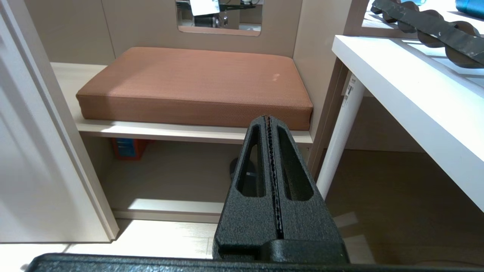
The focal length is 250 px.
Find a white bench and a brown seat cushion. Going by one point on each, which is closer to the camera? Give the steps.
White bench: pixel (408, 98), depth ≈ 30.1 cm
Brown seat cushion: pixel (196, 83), depth ≈ 75.6 cm
Comparison: 30.1 < 75.6
Closer: white bench
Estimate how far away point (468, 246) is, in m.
0.92
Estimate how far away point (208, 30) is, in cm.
101.2
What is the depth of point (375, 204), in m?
1.04
